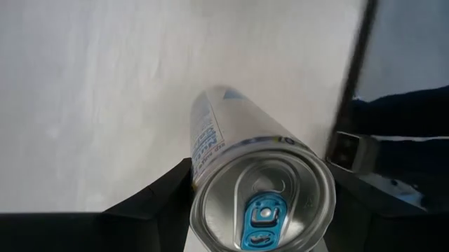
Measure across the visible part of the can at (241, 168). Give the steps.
Physical size ≈ 4.9 cm
Edges: (193, 168), (328, 169)
Size in the image = sqrt((328 - 193)^2 + (169 - 168)^2) = 135 px
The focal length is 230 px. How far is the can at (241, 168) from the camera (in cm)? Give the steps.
Distance = focal length * physical size / size in the image = 230 * 4.9 / 135 = 8.3 cm
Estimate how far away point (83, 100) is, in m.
0.240
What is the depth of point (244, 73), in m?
0.270
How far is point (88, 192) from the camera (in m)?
0.255
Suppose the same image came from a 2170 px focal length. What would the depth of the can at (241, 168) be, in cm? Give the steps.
Distance = focal length * physical size / size in the image = 2170 * 4.9 / 135 = 78.8 cm
